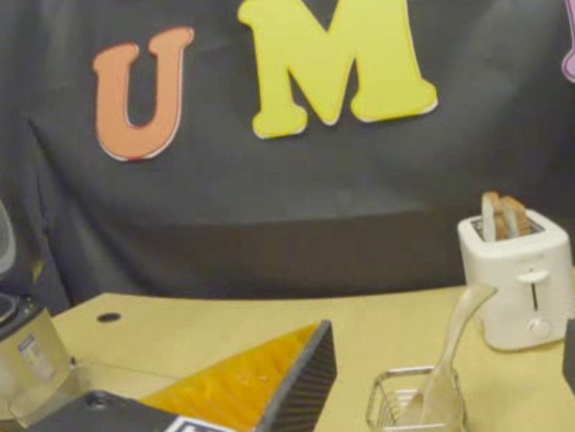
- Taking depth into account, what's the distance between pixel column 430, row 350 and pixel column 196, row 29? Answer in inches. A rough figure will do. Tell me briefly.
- Roughly 33 inches.
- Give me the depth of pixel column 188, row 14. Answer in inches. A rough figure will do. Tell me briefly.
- The depth is 37 inches.
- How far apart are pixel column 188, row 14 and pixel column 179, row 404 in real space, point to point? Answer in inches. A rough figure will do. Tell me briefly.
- It's about 40 inches.
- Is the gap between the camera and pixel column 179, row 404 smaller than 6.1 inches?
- yes
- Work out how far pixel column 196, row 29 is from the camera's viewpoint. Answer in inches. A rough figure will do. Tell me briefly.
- I'd estimate 37 inches.
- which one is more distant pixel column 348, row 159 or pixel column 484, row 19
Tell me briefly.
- The more distant is pixel column 348, row 159.
